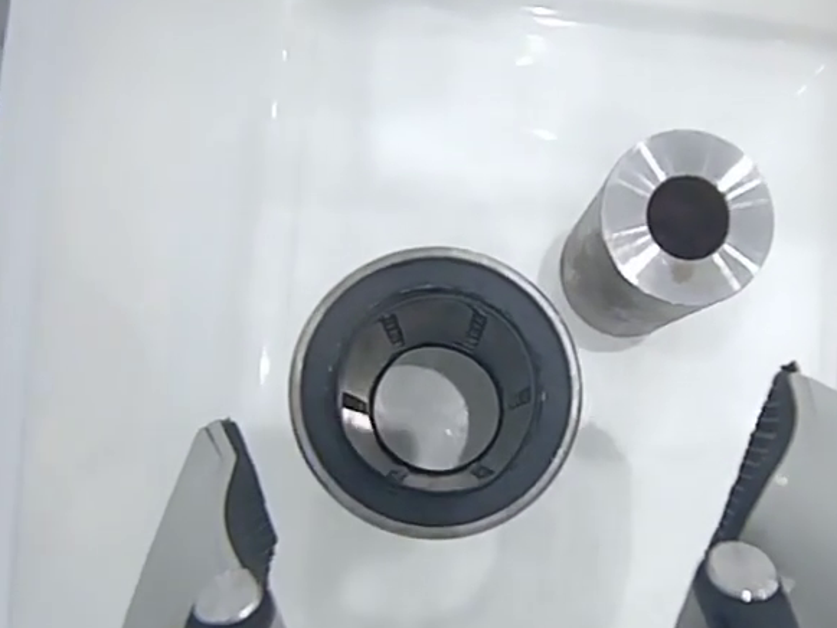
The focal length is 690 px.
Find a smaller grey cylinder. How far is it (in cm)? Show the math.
Position in the image: (673, 232)
Opposite edges: (628, 152), (695, 311)
Apparent span = sqrt((695 - 628)**2 + (311 - 152)**2) = 173 px
True span ~ 3.6 cm
Depth = focal length * true span / apparent span = 690 * 3.6 / 173 = 14.4 cm
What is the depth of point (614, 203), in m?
0.143
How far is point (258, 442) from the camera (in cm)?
18.2
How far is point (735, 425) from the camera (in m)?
0.196
